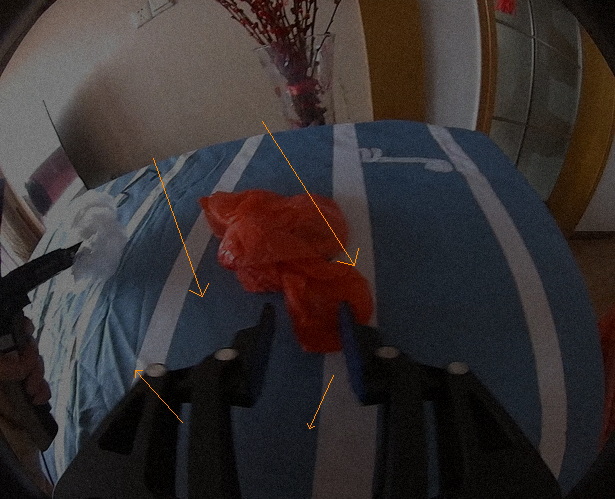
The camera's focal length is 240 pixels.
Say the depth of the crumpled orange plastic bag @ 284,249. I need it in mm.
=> Approx. 132 millimetres.
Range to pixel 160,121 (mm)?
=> Approx. 663 millimetres.
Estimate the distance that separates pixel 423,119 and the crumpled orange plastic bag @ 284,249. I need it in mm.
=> Approx. 715 millimetres.
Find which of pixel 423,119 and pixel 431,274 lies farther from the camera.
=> Pixel 423,119.
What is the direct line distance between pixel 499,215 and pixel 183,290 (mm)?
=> Approx. 265 millimetres.
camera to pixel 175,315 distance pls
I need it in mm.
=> Approx. 147 millimetres.
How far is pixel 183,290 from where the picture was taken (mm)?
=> Approx. 161 millimetres.
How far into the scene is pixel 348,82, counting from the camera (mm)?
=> Approx. 547 millimetres.
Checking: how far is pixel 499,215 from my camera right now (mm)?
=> Approx. 151 millimetres.
